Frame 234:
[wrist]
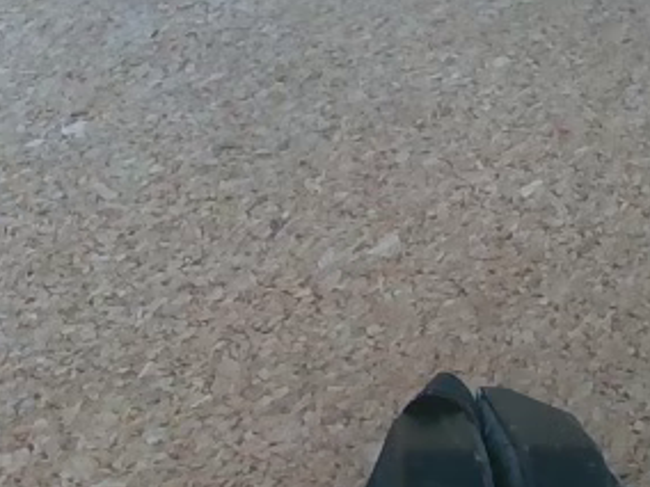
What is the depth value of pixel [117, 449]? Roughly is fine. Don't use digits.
eleven centimetres
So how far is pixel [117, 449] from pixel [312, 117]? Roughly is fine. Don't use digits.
seven centimetres
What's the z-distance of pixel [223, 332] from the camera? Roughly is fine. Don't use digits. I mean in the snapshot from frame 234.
twelve centimetres
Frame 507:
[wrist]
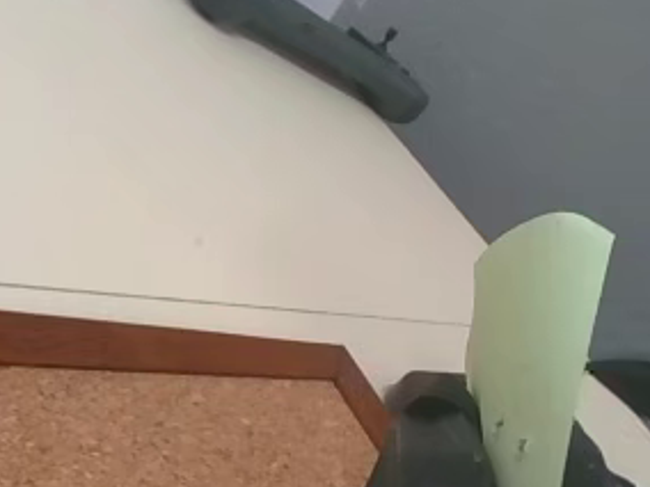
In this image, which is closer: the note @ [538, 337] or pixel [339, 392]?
the note @ [538, 337]
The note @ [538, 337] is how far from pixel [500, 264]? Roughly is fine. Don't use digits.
one centimetre
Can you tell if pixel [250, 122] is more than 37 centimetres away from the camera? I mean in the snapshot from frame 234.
no
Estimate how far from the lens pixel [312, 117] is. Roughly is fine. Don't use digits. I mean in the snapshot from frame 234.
fifteen centimetres
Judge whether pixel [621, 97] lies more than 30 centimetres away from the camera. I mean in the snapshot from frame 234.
no
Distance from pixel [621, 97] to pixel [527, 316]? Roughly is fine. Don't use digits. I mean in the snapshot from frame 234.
five centimetres
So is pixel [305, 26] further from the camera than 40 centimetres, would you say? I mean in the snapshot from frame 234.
no
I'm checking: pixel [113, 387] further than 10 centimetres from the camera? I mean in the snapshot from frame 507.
yes
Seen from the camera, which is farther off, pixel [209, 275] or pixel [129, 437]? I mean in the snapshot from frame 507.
pixel [209, 275]
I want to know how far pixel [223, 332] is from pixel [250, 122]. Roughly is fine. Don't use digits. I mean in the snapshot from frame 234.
five centimetres
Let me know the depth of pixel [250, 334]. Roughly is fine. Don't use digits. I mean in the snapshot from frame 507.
thirty-four centimetres
